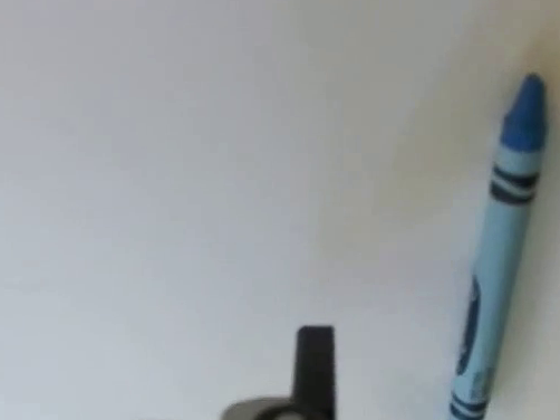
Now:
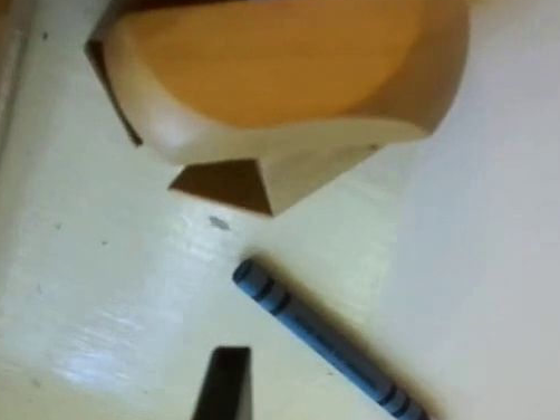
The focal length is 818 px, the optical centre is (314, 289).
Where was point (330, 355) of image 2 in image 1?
out of view
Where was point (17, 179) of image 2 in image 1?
out of view
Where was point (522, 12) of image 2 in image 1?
out of view
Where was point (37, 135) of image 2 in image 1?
out of view
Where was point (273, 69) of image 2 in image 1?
out of view
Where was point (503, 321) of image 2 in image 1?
out of view
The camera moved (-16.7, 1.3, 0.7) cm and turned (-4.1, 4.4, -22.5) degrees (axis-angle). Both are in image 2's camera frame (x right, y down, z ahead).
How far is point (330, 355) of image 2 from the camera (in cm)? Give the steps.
Same point in image 1: out of view, so can't triangulate
Depth ≈ 23.7 cm
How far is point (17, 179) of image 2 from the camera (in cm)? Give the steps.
Same point in image 1: out of view, so can't triangulate
Depth ≈ 22.0 cm
